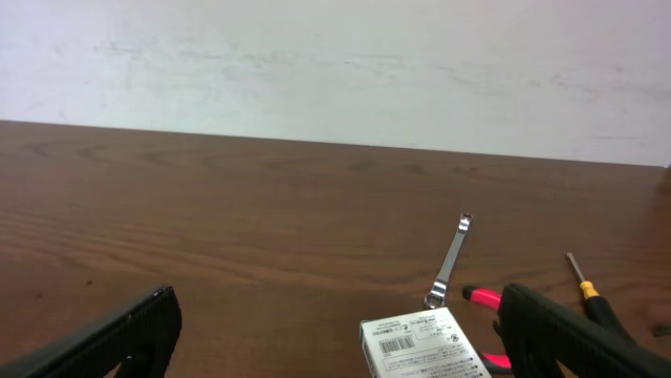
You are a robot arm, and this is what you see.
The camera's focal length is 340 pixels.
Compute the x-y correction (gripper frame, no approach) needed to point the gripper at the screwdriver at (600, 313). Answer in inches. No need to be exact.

right 9 in, down 6 in

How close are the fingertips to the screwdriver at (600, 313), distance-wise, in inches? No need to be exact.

~13 in

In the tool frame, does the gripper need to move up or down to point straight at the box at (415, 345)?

down

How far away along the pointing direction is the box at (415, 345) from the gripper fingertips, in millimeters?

~108 mm

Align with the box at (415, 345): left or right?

right

